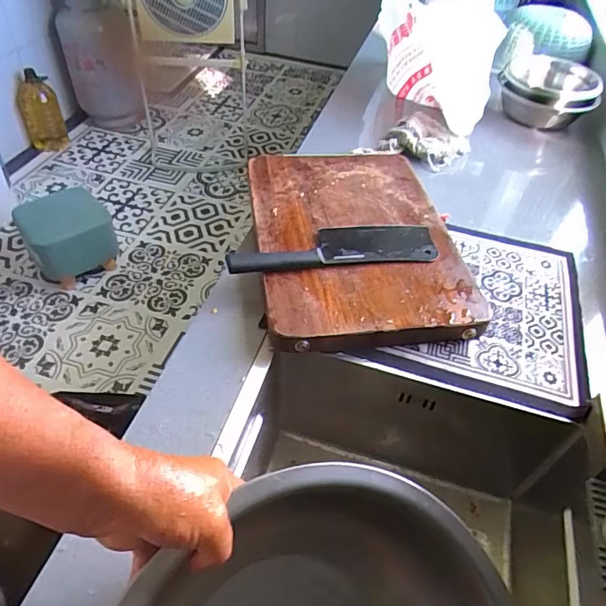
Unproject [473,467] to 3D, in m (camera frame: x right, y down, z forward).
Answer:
(0.260, 0.250, 0.740)

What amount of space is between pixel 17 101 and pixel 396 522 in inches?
100.93

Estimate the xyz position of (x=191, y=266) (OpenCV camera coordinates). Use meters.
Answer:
(-0.426, -0.140, 1.849)

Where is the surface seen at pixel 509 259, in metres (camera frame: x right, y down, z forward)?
(0.304, -0.064, 0.715)

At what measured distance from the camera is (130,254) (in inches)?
74.67

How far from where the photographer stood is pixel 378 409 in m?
0.740

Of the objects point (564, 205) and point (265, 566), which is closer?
point (265, 566)

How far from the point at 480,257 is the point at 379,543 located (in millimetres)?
451

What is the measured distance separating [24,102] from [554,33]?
2.224m

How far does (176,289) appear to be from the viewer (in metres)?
1.765

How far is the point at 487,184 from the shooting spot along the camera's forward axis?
1.113 meters

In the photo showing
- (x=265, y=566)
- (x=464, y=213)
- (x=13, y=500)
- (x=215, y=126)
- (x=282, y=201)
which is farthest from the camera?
(x=215, y=126)

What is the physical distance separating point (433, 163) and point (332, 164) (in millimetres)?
202

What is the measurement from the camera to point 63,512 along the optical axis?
0.930ft

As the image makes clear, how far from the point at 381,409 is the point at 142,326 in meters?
1.122

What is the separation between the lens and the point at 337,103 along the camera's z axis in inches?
47.46

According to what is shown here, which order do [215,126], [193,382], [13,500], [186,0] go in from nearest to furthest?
[13,500] < [193,382] < [186,0] < [215,126]

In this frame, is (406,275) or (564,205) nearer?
(406,275)

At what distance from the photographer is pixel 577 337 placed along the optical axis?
2.048 ft

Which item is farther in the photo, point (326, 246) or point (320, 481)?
point (326, 246)

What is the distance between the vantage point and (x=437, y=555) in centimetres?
41.8

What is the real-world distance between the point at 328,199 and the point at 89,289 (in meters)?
1.296

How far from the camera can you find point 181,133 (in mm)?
2535
